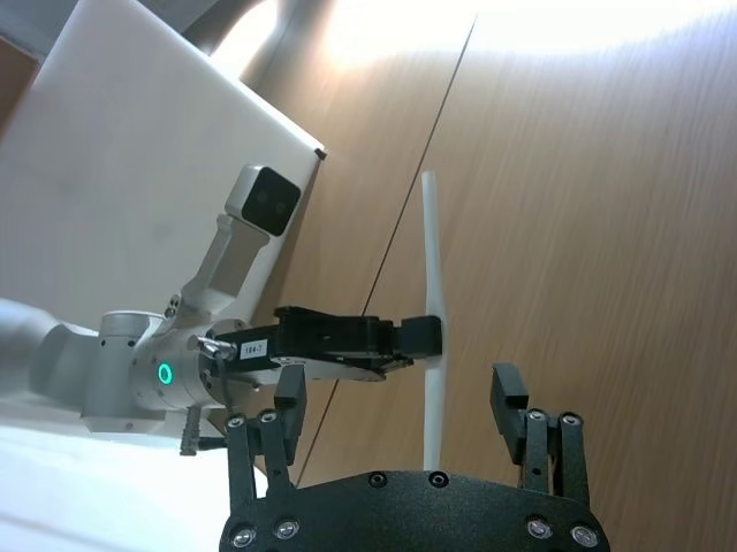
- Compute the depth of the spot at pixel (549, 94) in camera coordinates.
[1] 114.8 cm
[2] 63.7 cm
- 2
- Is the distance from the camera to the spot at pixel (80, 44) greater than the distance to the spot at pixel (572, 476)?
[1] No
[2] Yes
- 2
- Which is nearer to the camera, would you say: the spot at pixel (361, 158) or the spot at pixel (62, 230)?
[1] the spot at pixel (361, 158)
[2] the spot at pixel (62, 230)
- 2
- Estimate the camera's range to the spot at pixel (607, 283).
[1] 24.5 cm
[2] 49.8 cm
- 2
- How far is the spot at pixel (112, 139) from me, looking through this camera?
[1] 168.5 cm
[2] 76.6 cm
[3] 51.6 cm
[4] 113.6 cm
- 2
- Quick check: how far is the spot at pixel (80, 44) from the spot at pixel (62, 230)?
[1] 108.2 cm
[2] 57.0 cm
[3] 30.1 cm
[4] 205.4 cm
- 3
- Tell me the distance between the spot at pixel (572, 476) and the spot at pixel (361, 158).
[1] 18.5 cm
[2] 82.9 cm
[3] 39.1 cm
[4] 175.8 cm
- 2
